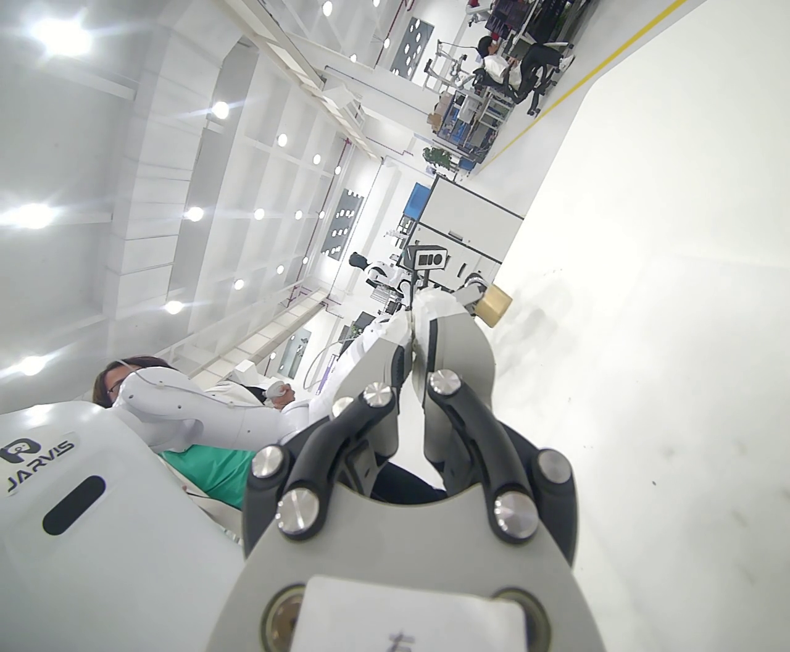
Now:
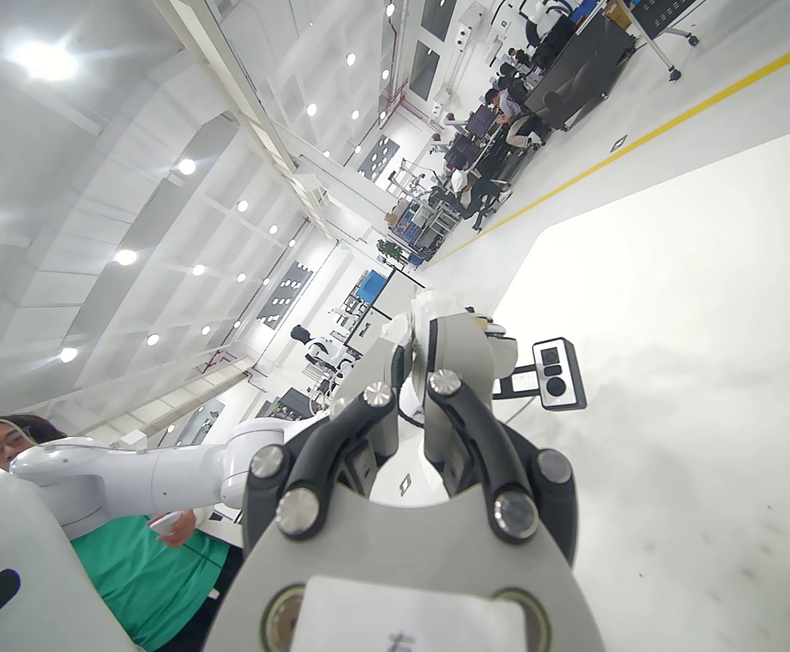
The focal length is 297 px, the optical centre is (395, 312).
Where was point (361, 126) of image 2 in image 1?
[386, 12]
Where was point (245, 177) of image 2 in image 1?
[278, 107]
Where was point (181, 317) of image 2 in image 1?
[256, 262]
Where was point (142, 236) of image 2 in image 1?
[203, 190]
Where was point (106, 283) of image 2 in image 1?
[186, 241]
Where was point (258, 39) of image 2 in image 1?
out of view
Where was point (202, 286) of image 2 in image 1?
[267, 229]
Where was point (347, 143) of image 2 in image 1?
[374, 38]
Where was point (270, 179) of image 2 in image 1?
[301, 103]
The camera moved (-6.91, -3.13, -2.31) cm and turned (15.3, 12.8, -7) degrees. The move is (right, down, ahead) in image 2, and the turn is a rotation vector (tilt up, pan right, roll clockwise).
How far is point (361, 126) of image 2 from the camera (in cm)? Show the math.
Same point in image 1: (386, 12)
Lens distortion: too large to triangulate
Depth by eye ≈ 659.3 cm
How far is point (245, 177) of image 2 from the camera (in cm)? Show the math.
Same point in image 1: (278, 107)
Lens distortion: too large to triangulate
Depth by eye ≈ 435.8 cm
